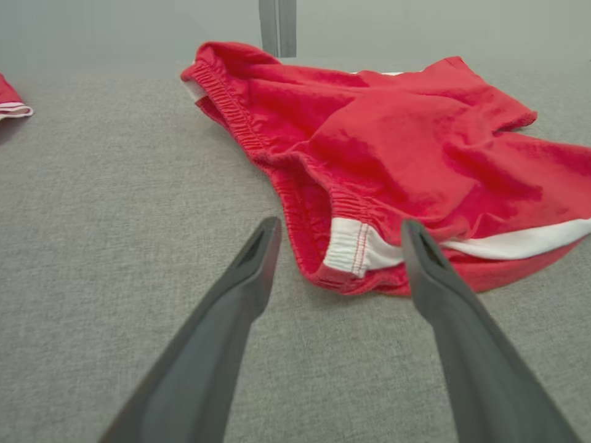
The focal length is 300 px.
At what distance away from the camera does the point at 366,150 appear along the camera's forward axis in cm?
16.4

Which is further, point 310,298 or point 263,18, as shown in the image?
point 263,18

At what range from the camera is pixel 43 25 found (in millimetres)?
574

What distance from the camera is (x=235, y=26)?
0.619 m

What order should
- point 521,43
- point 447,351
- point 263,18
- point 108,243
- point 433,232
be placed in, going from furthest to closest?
1. point 521,43
2. point 263,18
3. point 108,243
4. point 433,232
5. point 447,351

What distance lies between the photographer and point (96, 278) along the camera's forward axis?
0.561 ft

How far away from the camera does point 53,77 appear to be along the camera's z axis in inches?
13.02

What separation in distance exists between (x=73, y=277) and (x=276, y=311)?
110 mm

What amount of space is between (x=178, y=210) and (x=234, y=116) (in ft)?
0.239

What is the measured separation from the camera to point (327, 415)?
0.434 feet

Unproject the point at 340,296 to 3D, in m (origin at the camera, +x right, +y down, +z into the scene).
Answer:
(0.025, 0.040, 0.161)

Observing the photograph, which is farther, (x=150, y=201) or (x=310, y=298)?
(x=150, y=201)

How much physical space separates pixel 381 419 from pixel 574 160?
0.218m

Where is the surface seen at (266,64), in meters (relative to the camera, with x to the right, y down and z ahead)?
(-0.022, -0.125, 0.238)

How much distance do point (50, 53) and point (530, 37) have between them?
113.6cm

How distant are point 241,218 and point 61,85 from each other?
0.270m

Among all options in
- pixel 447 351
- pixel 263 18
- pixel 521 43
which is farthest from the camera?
pixel 521 43

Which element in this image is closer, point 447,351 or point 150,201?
point 447,351

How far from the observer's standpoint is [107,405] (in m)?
0.138

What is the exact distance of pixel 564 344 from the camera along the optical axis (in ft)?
0.469

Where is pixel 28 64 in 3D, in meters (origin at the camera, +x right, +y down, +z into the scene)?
(-0.525, -0.309, 0.617)

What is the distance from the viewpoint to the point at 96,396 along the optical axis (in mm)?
140

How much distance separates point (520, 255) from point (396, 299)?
2.86 inches
